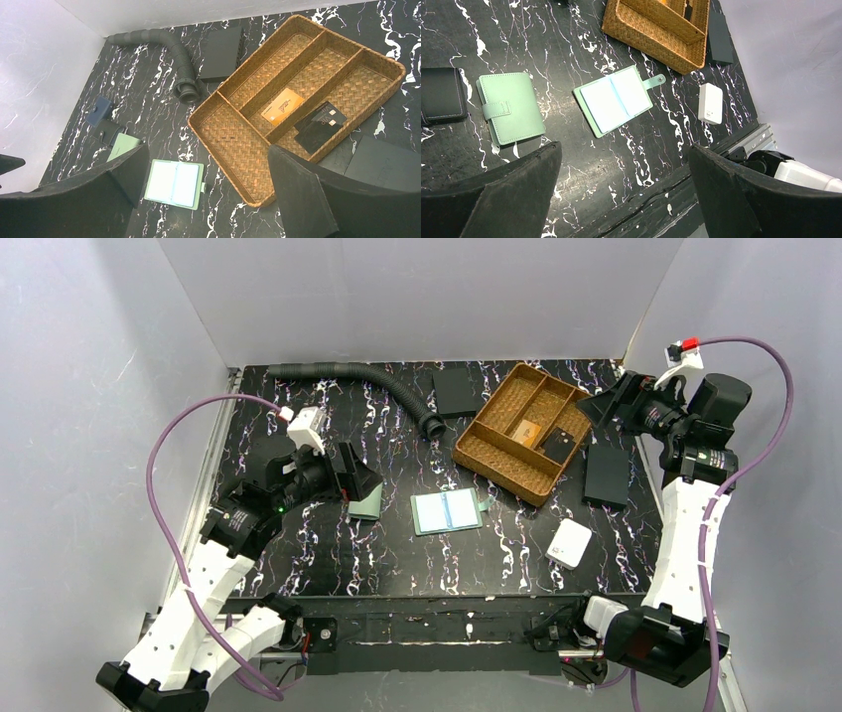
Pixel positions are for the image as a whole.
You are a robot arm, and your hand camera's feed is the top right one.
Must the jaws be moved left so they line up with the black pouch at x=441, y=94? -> yes
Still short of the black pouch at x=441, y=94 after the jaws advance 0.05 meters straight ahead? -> yes
